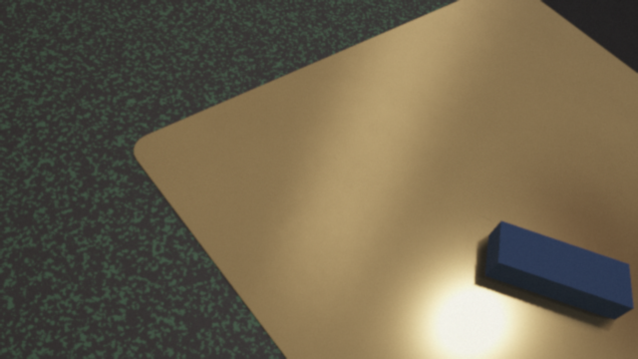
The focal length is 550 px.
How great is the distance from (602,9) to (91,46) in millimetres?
2392

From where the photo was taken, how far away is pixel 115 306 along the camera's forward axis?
264 millimetres

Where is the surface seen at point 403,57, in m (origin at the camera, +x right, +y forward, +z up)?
(0.063, 0.415, 0.092)

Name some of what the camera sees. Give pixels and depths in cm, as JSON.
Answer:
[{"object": "block", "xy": [559, 270], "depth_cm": 30.6}]

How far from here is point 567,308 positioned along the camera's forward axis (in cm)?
31.3

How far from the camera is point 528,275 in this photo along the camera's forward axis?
0.30 metres

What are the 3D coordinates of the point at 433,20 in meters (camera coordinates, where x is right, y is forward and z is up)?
(0.093, 0.450, 0.130)

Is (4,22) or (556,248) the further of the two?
(4,22)

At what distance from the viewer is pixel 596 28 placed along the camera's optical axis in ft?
7.12

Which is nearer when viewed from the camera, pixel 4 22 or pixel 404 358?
pixel 404 358

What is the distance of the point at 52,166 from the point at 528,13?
402 mm

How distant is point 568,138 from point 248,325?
27.0 cm

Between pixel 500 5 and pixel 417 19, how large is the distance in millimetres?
91

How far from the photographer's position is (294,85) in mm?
375

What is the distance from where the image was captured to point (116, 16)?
381 millimetres

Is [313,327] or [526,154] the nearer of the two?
[313,327]

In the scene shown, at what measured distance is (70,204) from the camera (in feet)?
0.95

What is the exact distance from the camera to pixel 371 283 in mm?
297
